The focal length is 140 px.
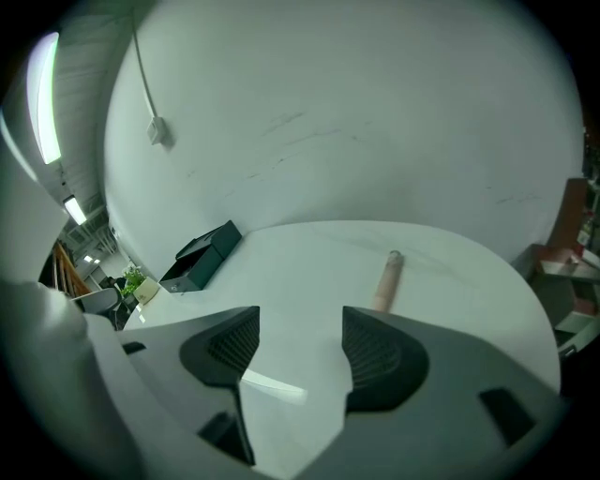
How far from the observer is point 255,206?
0.46 m

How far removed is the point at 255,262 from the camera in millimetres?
329

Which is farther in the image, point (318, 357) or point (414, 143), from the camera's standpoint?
point (414, 143)

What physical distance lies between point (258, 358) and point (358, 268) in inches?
7.03

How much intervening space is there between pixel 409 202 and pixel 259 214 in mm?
455

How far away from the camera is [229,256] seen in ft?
1.38

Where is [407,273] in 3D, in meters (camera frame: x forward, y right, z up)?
(0.152, 0.137, -0.044)

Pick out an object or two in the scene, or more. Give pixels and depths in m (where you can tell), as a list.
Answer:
- stick (386, 279): 0.153 m
- box (202, 257)

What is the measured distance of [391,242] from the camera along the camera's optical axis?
0.21m

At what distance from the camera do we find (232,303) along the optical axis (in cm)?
23.6

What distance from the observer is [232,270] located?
0.34 m

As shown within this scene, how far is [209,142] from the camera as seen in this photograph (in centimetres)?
35.8

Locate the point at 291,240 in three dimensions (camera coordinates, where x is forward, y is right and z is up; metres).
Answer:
(0.346, -0.022, -0.005)

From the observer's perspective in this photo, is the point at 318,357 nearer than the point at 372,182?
Yes

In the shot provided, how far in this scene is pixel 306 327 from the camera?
0.500 ft

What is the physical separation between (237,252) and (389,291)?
406 millimetres

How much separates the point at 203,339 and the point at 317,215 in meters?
0.39

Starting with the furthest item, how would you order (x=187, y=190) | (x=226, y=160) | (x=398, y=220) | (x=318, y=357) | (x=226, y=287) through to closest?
1. (x=187, y=190)
2. (x=226, y=160)
3. (x=398, y=220)
4. (x=226, y=287)
5. (x=318, y=357)
